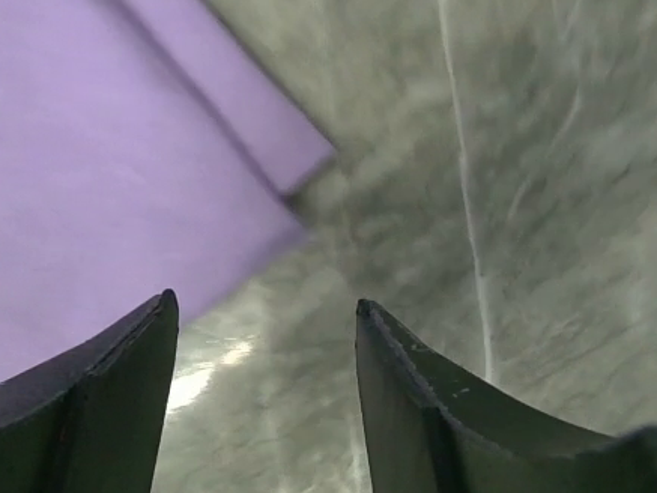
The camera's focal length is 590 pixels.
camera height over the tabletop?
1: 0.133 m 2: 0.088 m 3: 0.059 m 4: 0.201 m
4: 0.201 m
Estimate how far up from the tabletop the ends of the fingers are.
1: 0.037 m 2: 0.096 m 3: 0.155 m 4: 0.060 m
4: 0.060 m
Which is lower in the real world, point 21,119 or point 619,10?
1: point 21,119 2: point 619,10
2: point 619,10
